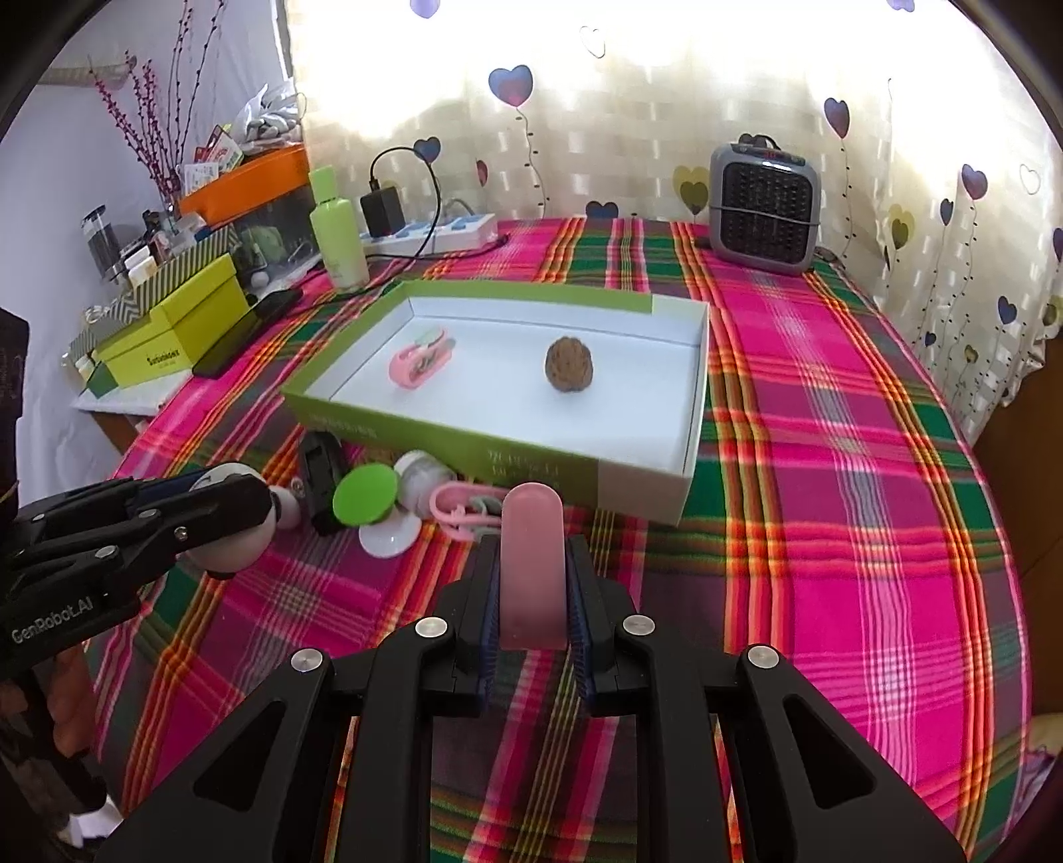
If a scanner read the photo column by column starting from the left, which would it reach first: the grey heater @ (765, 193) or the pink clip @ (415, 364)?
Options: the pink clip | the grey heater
the pink clip
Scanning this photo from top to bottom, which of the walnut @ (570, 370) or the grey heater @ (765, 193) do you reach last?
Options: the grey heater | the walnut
the walnut
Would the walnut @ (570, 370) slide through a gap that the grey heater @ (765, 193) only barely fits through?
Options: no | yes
yes
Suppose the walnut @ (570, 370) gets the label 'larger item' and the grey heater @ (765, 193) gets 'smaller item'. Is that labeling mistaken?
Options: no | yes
yes
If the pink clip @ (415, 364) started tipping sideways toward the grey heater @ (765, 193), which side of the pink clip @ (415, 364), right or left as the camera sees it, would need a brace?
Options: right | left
right
